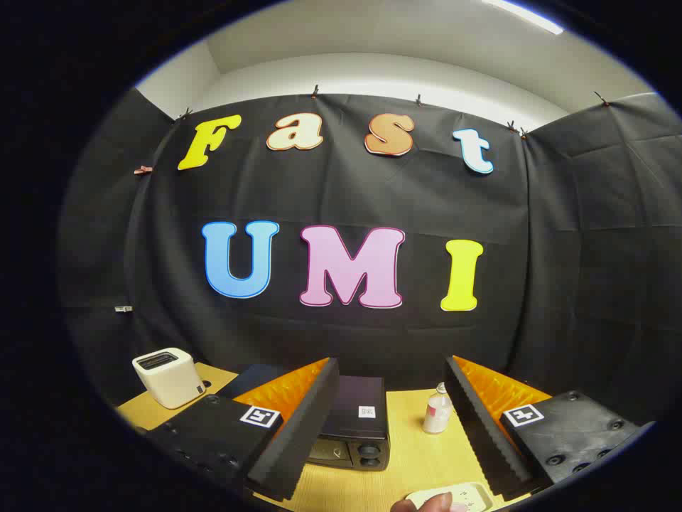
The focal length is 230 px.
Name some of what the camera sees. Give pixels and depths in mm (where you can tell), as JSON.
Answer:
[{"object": "small clear bottle", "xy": [438, 410]}, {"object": "cream slot toaster", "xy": [168, 377]}, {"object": "pale tray", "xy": [474, 494]}, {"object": "black toaster oven", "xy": [355, 421], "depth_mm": 298}]

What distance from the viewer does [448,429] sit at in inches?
15.09

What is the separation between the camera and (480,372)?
0.315 feet

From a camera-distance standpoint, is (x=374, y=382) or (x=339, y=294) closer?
(x=374, y=382)

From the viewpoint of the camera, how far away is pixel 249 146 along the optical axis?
898mm

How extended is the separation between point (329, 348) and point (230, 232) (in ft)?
2.090

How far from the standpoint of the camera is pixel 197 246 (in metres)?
0.869

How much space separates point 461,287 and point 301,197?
733 millimetres

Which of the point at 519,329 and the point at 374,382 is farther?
the point at 519,329

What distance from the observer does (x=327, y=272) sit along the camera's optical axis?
0.822 metres

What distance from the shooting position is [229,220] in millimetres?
870

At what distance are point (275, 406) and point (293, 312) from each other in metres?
0.769

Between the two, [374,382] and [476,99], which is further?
[476,99]

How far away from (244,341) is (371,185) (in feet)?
2.822

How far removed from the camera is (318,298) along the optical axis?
81.5 cm

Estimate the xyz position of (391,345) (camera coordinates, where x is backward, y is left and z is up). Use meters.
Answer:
(-0.786, -0.172, -0.381)

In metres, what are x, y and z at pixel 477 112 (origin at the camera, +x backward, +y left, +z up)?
(-0.935, -0.724, 1.002)

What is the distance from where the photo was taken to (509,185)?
2.779 ft
